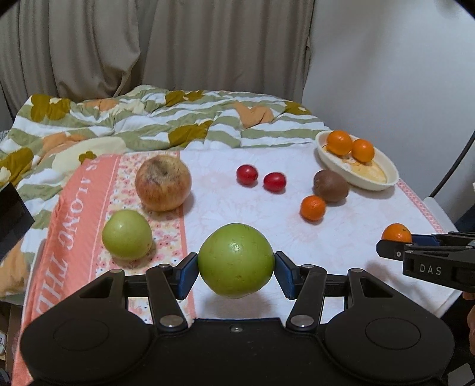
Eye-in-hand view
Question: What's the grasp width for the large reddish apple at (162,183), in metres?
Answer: 0.068 m

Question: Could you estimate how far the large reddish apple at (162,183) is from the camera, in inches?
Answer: 9.5 in

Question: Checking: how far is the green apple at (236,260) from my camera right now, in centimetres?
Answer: 12.7 cm

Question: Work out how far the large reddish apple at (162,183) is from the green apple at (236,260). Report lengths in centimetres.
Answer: 15.3 cm

